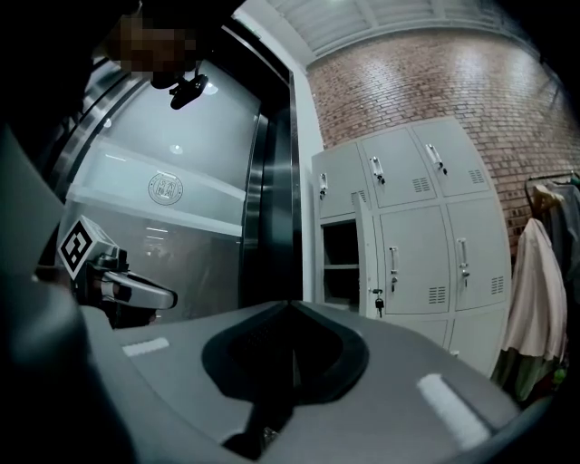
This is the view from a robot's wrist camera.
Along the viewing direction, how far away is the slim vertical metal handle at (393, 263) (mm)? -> ~463 millimetres
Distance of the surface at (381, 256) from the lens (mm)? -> ~498 millimetres
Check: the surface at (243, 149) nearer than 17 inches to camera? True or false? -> false
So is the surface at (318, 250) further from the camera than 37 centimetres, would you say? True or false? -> true
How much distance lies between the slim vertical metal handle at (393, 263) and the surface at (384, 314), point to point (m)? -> ~0.210 metres
